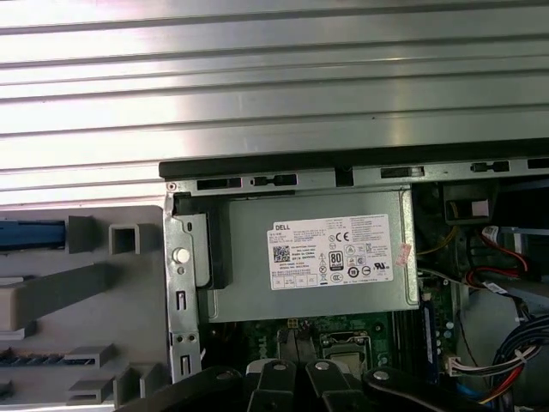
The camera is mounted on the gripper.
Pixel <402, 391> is 27.4 cm above the table.
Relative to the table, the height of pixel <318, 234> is 15.4 cm.
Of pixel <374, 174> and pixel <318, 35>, pixel <318, 35> is lower.
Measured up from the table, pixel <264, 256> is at 15.4 cm.
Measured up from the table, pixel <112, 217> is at 0.0 cm.
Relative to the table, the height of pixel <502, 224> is 7.6 cm.
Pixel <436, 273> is 2.0 cm above the table.
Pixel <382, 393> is 27.3 cm above the table.
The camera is 36.8 cm above the table.
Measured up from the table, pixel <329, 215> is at 15.5 cm.
